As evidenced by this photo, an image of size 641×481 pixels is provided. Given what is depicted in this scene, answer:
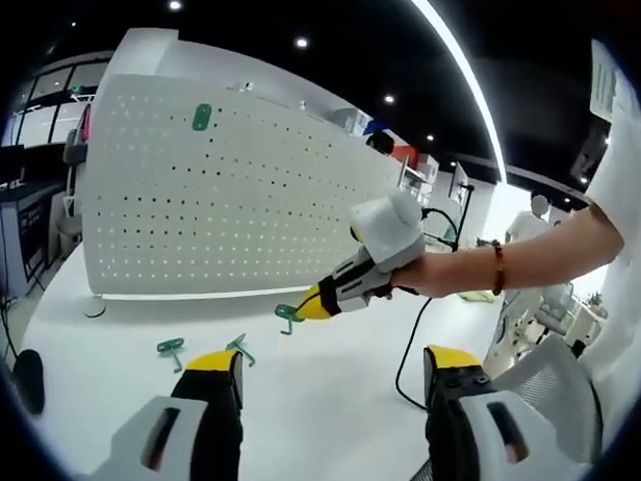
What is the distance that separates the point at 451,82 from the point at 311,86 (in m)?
2.00

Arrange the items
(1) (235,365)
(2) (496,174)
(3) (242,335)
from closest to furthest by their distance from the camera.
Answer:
(1) (235,365), (3) (242,335), (2) (496,174)

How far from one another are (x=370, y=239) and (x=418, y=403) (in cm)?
25.0

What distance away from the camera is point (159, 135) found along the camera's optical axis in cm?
23.6

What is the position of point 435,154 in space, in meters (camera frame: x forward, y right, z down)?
(4.513, 2.749, -2.107)

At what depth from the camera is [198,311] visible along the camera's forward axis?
12.81 inches

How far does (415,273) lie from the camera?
22.6cm

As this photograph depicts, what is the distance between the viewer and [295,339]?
336mm

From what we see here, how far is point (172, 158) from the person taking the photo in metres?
0.26

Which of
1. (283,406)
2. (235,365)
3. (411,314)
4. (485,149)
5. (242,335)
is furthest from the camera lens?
(485,149)

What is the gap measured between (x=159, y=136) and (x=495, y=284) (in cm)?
49.0

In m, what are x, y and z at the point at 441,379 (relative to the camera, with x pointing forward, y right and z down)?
(0.066, 0.049, 0.056)

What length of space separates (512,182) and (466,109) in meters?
2.92

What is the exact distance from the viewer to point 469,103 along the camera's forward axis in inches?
88.64

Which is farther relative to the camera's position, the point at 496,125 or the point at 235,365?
the point at 496,125

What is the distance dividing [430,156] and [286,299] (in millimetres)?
5286

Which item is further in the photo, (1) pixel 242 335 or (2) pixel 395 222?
(1) pixel 242 335

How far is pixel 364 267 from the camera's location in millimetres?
264

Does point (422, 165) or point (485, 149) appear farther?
point (422, 165)

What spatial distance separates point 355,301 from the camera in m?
0.24

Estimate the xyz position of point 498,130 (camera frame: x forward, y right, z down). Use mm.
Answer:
(2489, 3032, -1945)

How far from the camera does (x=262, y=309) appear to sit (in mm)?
396

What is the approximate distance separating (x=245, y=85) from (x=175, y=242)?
7.075 ft
